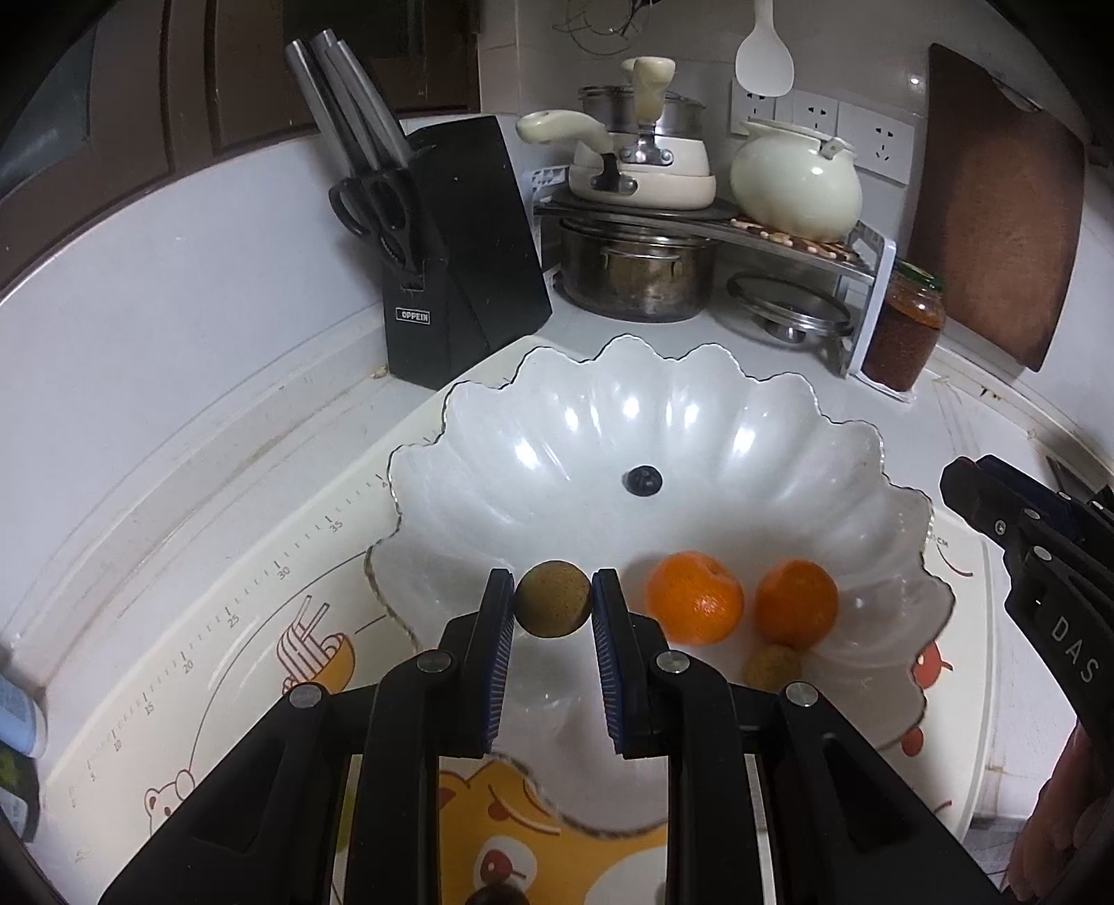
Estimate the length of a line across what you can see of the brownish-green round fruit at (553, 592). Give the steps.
Actual size ≈ 2.2 cm
Edges: (553, 560), (553, 638)
Size in the image = 638 − 560 = 78 px
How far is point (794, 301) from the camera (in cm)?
41.8
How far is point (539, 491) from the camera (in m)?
0.263
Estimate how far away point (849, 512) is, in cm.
21.7
